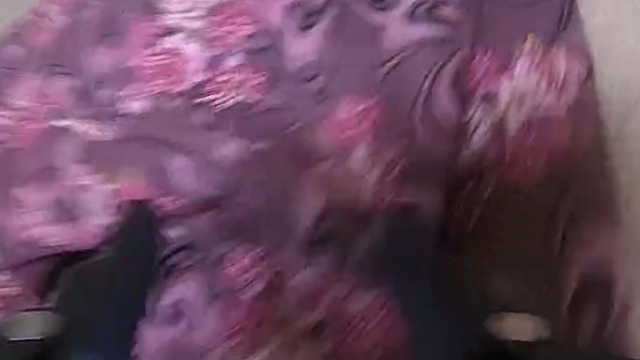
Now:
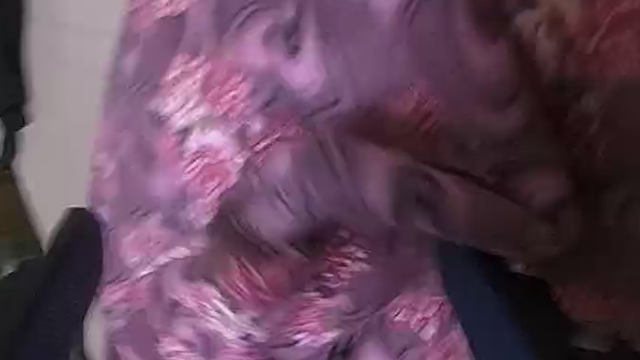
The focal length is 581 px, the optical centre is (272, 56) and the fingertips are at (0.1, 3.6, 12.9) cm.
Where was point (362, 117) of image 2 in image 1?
[318, 100]
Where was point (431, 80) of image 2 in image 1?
[385, 102]
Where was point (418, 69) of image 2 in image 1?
[383, 90]
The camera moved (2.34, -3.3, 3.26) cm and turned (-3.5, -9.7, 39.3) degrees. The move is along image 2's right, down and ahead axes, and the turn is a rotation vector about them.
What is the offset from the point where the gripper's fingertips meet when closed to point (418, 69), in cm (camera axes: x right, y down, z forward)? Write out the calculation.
Match in image 1: (383, 90)
Lens distortion: small
Corrected for the turn = (383, 90) rotated by (3.5, 9.7, -39.3) degrees = (466, -58)
Disparity in y = -58 - 69 = -127 px
Pixels from centre = -58 - 56 = -114 px
Depth = (focal length · move down - pixels from centre · move ahead) / disparity = (581 · (-3.3) - (-114) · 3.26) / (-127) = (-1917.3 - (-371.64)) / (-127) = -1545.66 / (-127) = 12.2 cm
Right of the camera = (x - centre x) · depth / focal length = (418 - 272) · 12.2 / 581 = 3.1 cm
Down from the camera = (y - centre y) · depth / focal length = (69 - 56) · 12.2 / 581 = 0.3 cm
Offset = (right, down, depth) - fingertips = (3.1, 0.3, 12.2) - (0.1, 3.6, 12.9) = (3.0, -3.3, -0.7) cm
Between the fingers? no
